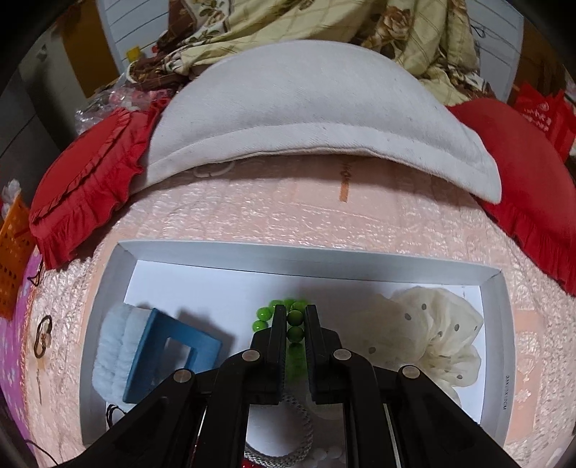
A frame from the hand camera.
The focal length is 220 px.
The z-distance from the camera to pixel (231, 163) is 9 inches.
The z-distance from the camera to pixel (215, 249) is 6 inches.
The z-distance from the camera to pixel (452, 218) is 7 inches.
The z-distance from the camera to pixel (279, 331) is 4 inches.
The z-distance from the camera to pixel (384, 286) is 6 inches.
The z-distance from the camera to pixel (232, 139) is 7 inches.
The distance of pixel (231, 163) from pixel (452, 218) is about 10 inches.
